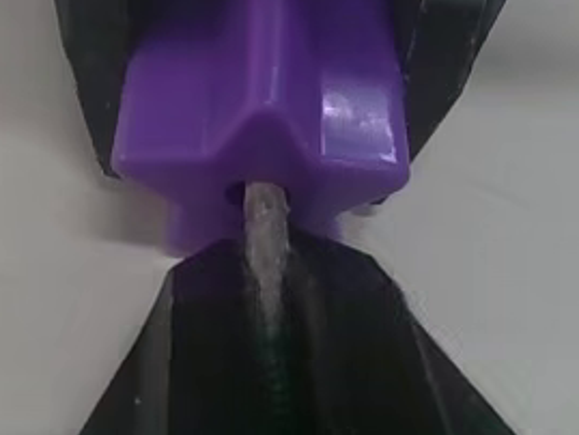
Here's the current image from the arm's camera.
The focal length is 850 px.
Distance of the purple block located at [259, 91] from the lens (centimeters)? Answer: Around 8.4cm.
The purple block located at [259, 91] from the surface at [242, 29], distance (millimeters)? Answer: Roughly 10mm in a straight line.
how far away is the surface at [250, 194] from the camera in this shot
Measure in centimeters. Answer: 9.1cm.
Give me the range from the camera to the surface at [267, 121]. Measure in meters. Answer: Roughly 0.084m.
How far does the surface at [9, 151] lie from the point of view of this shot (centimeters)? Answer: Around 10.8cm.
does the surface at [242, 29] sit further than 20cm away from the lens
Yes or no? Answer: No.
